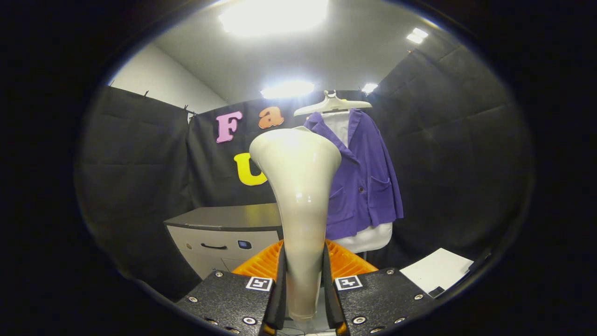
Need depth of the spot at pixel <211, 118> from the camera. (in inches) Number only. 46.8
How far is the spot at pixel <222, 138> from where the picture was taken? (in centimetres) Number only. 117.7
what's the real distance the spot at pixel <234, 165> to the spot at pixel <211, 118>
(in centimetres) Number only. 62.1
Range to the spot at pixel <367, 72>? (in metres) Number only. 2.295
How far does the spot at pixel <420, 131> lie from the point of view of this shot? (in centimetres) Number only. 70.8
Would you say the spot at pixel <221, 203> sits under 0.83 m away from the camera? no
